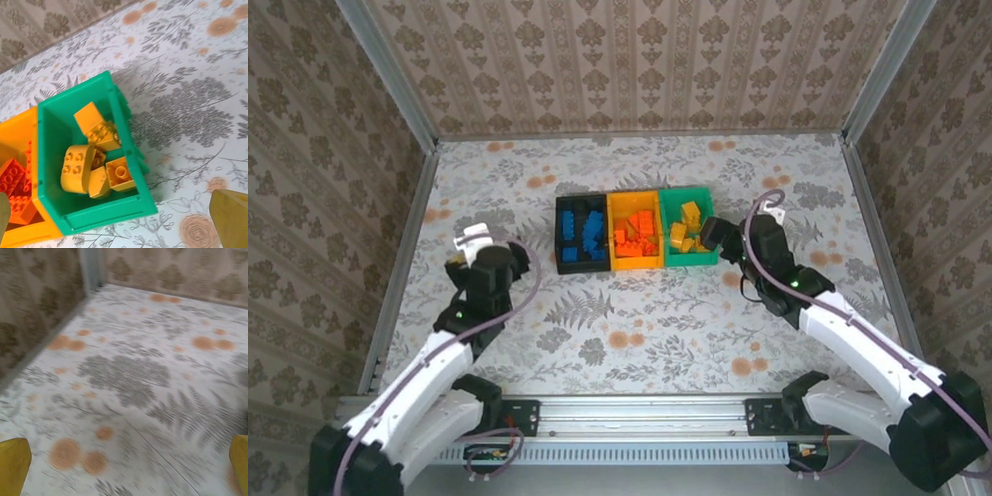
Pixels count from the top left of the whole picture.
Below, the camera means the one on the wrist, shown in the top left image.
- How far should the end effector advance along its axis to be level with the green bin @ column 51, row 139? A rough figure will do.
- 0.18 m.
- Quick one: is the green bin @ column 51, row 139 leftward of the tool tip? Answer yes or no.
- Yes.
